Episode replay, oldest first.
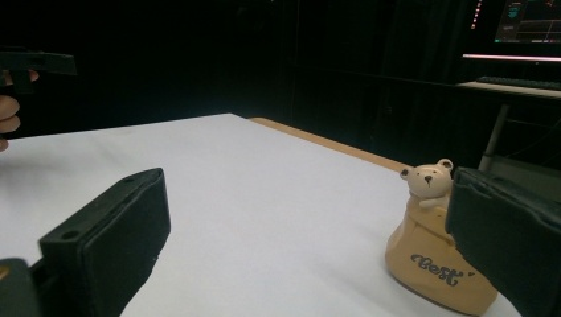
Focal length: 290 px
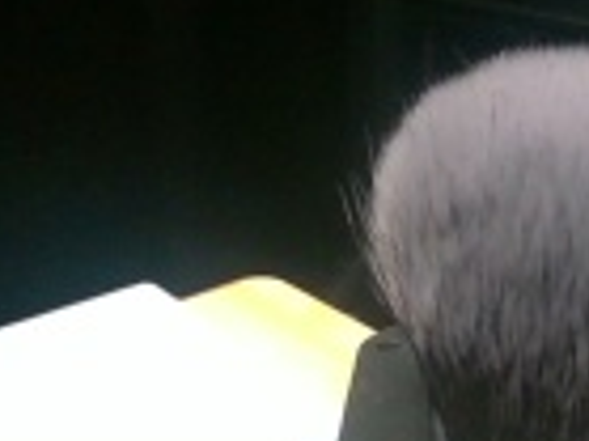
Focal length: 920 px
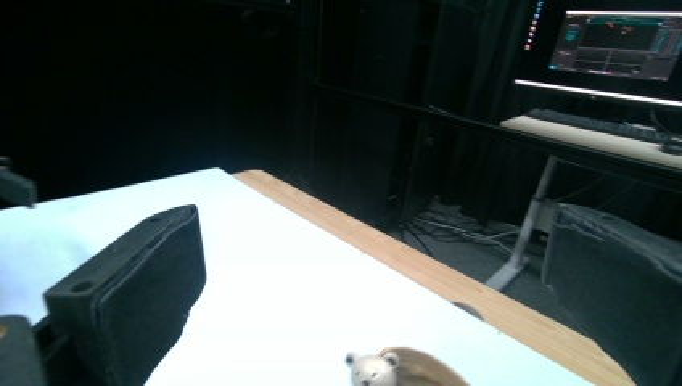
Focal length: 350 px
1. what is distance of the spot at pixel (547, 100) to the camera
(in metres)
1.582 metres.
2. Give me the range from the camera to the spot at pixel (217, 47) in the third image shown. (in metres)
1.298 metres.
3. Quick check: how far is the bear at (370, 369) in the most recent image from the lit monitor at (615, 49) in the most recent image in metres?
1.571 metres.
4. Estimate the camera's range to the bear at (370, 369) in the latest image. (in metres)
0.211 metres.
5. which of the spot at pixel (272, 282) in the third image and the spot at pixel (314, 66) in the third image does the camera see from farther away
The spot at pixel (314, 66) in the third image.
